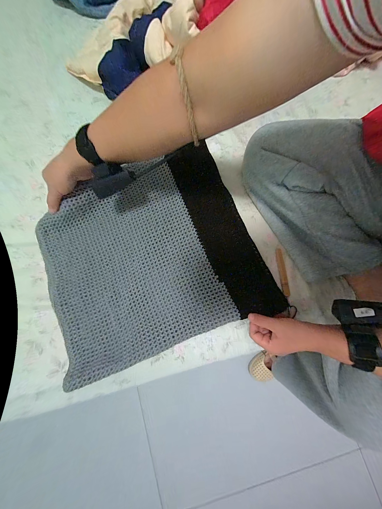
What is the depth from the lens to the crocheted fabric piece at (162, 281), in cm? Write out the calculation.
Edges: (63, 386), (289, 305)
Real size parallel to the image plane ≈ 47.6 cm
Size in pixels = sqrt((289 - 63)^2 + (386 - 305)^2) = 240 px
Focal length ≈ 180 px
Depth = focal length * real size / size in pixels = 180 * 47.6 / 240 = 35.7 cm
